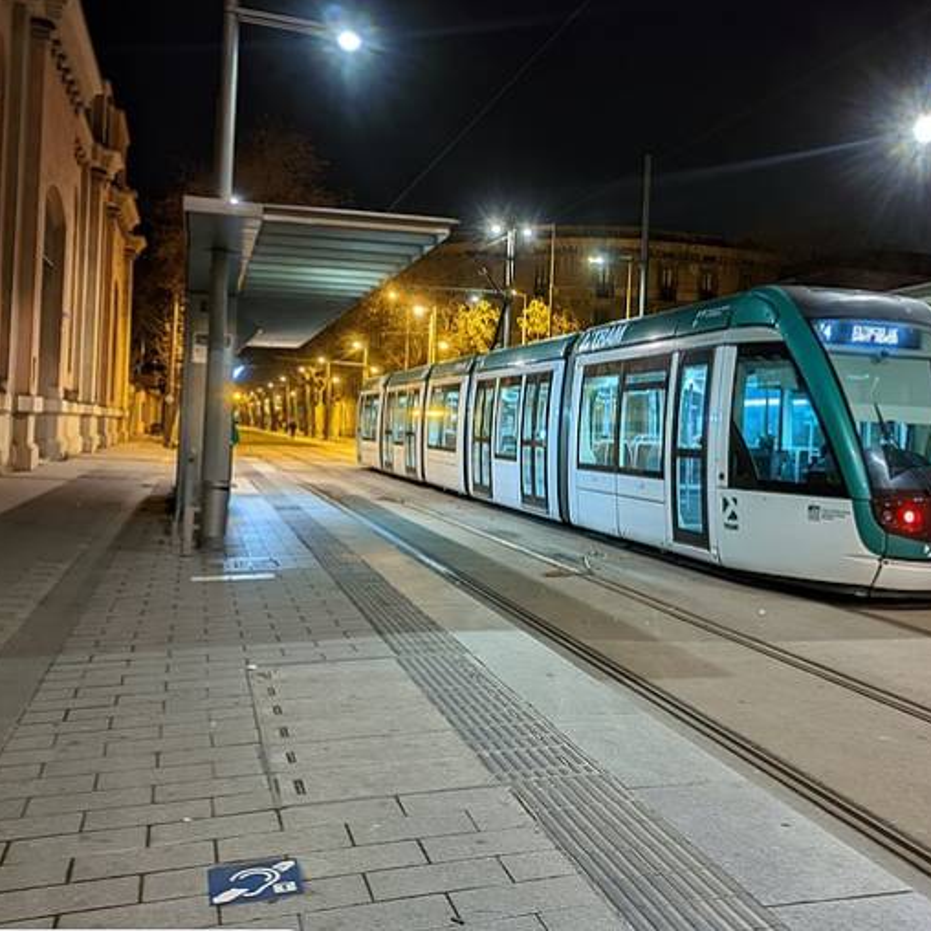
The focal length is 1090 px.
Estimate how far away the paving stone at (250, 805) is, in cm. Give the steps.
Opposite edges: (214, 810), (280, 805)
True size ~ 28.3 cm
Size in the image = sqrt((280 - 214)**2 + (810 - 805)**2) = 66 px
Distance from the camera = focal length * true size / size in the image = 1090 * 28.3 / 66 = 467.4 cm
